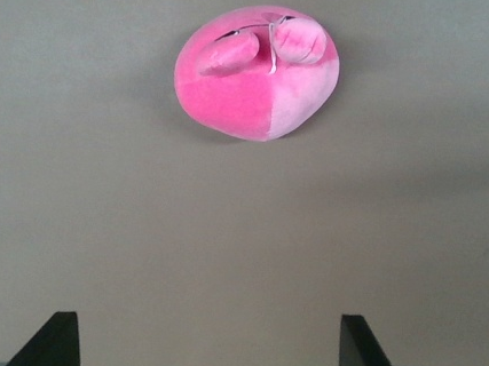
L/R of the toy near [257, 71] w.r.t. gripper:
right
